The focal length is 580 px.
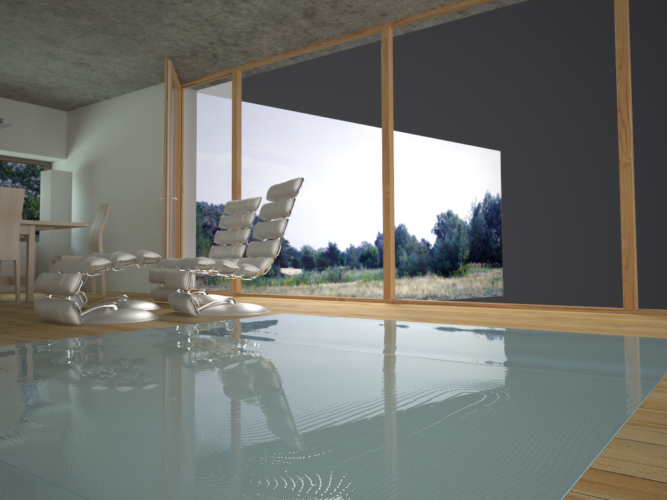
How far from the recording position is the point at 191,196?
6.91 meters

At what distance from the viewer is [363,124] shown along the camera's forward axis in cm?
520

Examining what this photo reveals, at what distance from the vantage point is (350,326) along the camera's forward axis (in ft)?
10.5

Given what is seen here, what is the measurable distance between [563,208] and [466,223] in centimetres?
75

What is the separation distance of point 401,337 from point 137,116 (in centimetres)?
540

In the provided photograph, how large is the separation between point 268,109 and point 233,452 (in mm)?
5130

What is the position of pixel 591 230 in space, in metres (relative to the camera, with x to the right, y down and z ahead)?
(1.80, -0.01, 4.03)

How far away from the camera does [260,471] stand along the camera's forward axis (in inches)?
39.0

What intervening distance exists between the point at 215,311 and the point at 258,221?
212cm

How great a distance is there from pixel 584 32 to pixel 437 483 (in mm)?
4000

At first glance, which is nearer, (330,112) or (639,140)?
(639,140)

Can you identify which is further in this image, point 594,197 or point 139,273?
point 139,273

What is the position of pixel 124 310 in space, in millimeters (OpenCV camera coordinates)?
(-1310, 487, 3623)

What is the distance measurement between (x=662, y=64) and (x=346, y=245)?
2794mm

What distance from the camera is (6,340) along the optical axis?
2681 millimetres

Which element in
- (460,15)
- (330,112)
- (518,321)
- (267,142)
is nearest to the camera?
(518,321)

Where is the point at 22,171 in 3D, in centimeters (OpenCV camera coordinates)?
(-425, -84, 788)

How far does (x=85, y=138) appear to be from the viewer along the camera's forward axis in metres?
7.67

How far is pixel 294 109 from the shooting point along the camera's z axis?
570 centimetres

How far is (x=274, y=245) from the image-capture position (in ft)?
13.3

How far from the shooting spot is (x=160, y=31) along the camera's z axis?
5.23 m

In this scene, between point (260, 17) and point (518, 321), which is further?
point (260, 17)

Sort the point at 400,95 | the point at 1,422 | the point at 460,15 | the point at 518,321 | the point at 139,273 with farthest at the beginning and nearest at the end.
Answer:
the point at 139,273
the point at 400,95
the point at 460,15
the point at 518,321
the point at 1,422
